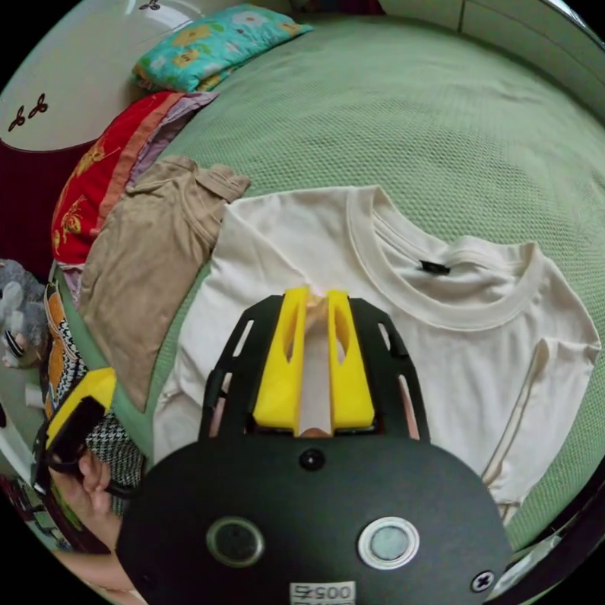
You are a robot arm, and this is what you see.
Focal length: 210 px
Prompt: Range to the surface at (346, 246)?
Response: About 222 mm.

Prompt: How far is the surface at (135, 379) to the surface at (430, 416)?
Response: About 449 mm.

Prompt: depth from camera for the surface at (135, 379)
Response: About 302 mm.

Prompt: checking depth order, the surface at (430, 416) or the surface at (299, 119) nearer the camera?
Response: The surface at (430, 416).

Prompt: I need to know which is nearer the camera, the surface at (381, 152) or the surface at (465, 420).
Response: The surface at (465, 420).

Prompt: From where this photo was taken, how far away is the surface at (483, 429)?
Response: About 154 mm.

